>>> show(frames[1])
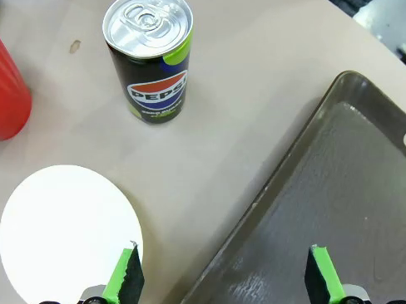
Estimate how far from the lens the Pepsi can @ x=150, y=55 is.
150mm
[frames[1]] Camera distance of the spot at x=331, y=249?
242mm
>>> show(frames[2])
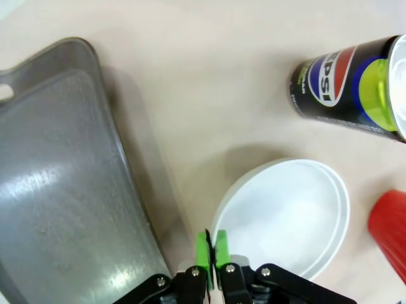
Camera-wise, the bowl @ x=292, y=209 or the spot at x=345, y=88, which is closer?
the spot at x=345, y=88
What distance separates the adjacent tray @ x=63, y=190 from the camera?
183mm
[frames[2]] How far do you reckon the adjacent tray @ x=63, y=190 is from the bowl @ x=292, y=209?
194mm
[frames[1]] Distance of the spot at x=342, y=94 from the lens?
271mm
